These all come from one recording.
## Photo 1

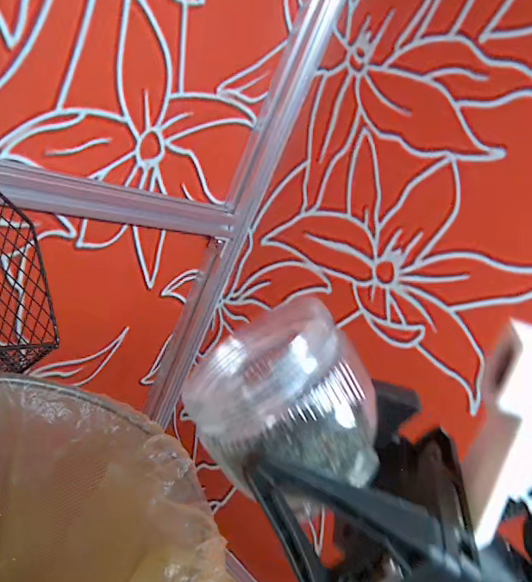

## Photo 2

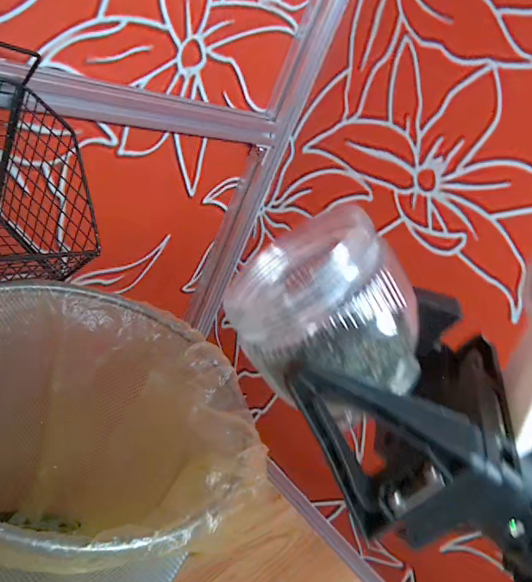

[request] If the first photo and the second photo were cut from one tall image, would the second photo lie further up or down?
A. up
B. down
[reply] B
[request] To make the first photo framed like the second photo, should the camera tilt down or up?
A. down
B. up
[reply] A
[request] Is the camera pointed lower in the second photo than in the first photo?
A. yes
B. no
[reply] A
